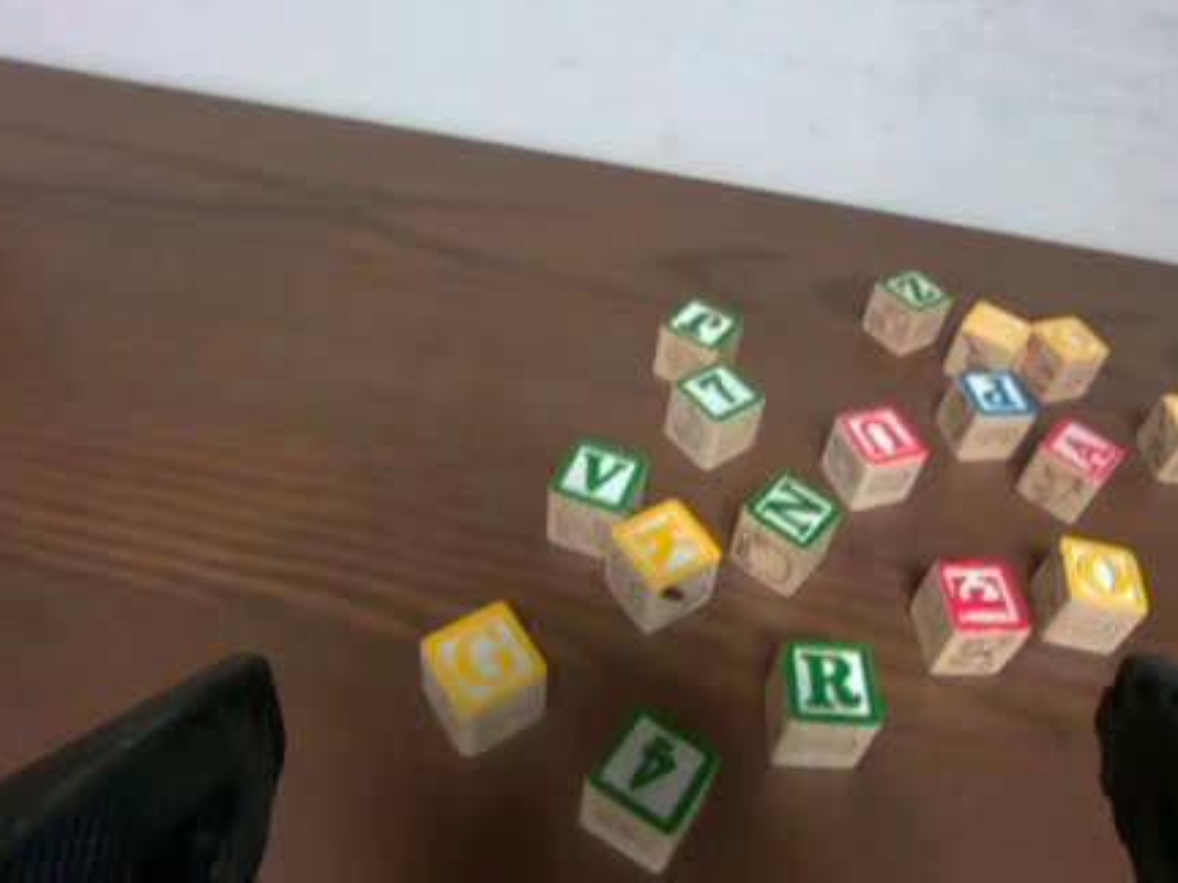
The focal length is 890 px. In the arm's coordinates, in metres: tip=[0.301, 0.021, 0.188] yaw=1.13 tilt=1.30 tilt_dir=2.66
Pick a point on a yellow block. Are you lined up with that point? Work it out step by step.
Yellow block: pixel (479, 651)
Spot straight below the gripper: below the picture
Error right in the picture ≈ -0.038 m
Error up in the picture ≈ 0.105 m
Picture right, in the arm's axes = (cos(yaw), sin(yaw)) = (cos(1.13), sin(1.13)) = (0.427, 0.904)
Picture up, in the arm's axes = (-sin(yaw), cos(yaw)) = (-0.904, 0.427)
Move = error right × picture right + error up × picture up = -0.038 × (0.427, 0.904) + 0.105 × (-0.904, 0.427) = (-0.111, 0.010) m
Goal = tip + move = (0.301, 0.021) + (-0.111, 0.010) = (0.190, 0.031) m
Length of the move = √((-0.111)² + 0.010²) = 0.111 m
Lined up (within 0.02 m)? 0.111 ≥ 0.02, so no
